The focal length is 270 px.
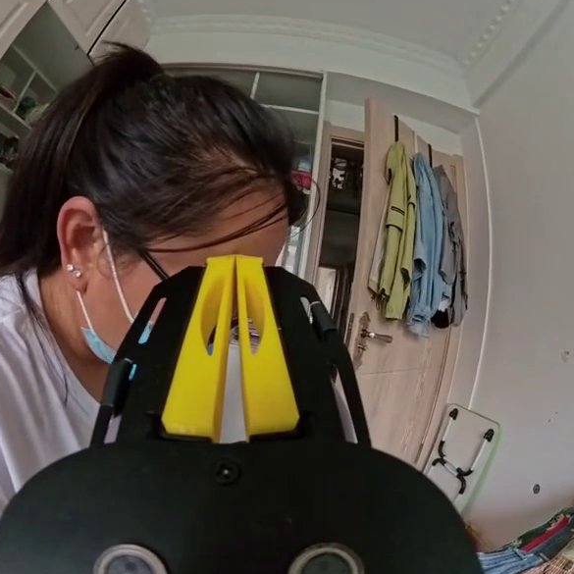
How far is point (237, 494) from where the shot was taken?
0.044 m

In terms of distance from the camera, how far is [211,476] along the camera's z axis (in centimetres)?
4.6

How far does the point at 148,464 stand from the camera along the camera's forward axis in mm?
45

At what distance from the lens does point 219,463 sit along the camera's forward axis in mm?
48

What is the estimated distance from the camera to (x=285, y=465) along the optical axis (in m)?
0.050
